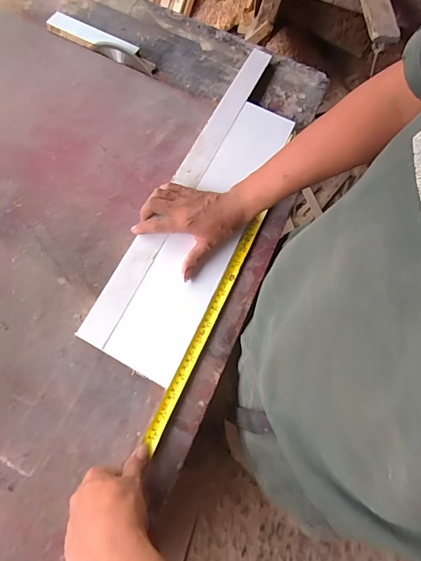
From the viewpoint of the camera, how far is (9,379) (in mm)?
532

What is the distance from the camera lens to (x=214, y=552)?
132.9cm

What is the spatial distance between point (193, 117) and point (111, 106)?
0.16 metres

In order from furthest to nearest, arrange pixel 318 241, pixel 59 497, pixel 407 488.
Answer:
pixel 59 497
pixel 318 241
pixel 407 488

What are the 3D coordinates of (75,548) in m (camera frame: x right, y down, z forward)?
(-0.127, 0.237, 0.405)

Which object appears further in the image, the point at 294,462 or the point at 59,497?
the point at 59,497

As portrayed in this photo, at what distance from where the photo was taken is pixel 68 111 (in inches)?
26.09

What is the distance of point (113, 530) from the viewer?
0.38m

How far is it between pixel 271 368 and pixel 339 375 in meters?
0.09

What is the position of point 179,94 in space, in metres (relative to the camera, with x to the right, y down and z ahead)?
(-0.059, -0.363, 0.710)

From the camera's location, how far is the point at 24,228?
588mm

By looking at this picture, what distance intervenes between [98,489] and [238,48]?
30.54 inches

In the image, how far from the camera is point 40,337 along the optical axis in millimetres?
551

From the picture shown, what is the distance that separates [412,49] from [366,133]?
0.338ft

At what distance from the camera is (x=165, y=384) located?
551mm

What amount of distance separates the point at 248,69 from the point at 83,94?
32.5cm

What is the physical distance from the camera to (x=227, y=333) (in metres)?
0.57

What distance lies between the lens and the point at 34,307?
1.833 ft

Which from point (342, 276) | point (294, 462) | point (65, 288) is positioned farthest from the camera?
point (65, 288)

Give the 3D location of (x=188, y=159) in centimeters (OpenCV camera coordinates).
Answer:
(-3.8, -21.0, 64.5)

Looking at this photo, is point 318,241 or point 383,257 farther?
point 318,241

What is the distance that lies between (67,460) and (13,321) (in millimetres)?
190

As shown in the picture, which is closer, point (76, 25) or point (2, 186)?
point (2, 186)
